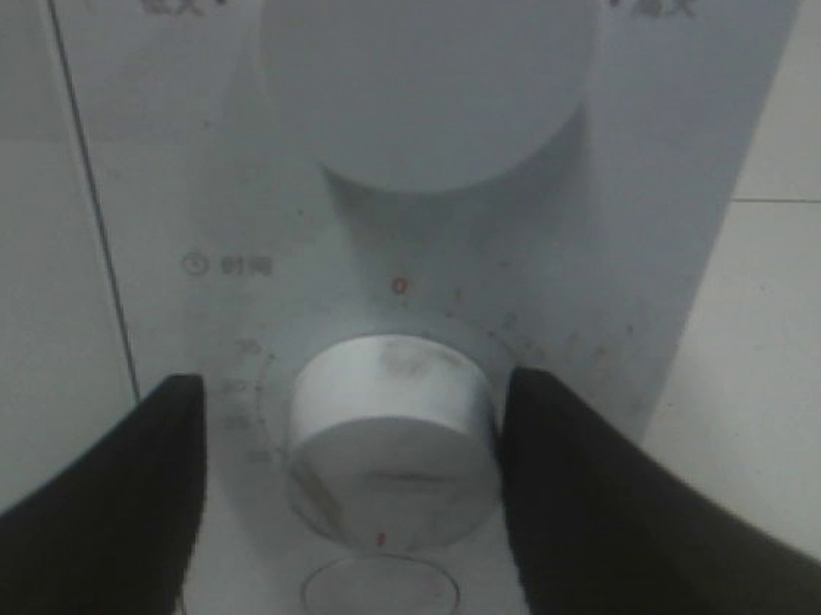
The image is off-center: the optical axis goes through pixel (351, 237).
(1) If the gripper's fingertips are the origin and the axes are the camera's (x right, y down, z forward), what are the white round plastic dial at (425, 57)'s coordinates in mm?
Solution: (8, -50, -41)
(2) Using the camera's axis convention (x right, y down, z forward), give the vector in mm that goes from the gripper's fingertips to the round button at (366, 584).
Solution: (3, 48, 46)
